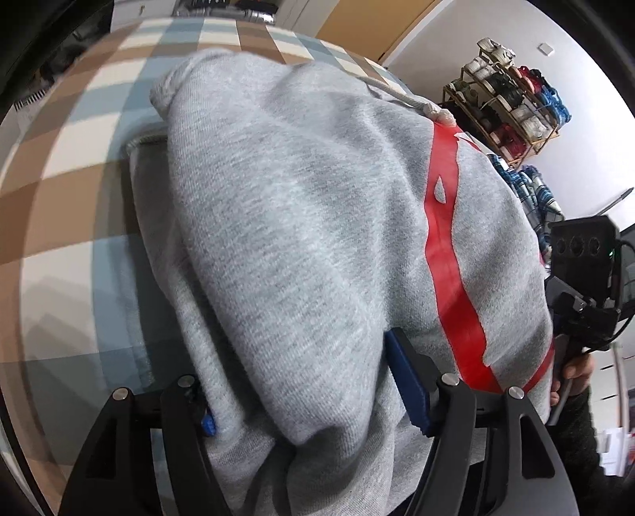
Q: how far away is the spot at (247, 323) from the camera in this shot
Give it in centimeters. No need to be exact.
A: It's about 7 centimeters away.
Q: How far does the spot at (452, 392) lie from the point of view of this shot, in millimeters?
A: That's 65 millimeters.
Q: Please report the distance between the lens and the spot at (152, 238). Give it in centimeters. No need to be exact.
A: Estimated at 11 centimeters.
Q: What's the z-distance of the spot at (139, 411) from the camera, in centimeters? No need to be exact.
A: The depth is 6 centimeters.
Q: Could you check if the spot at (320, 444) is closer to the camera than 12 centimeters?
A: yes
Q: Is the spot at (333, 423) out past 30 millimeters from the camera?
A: yes
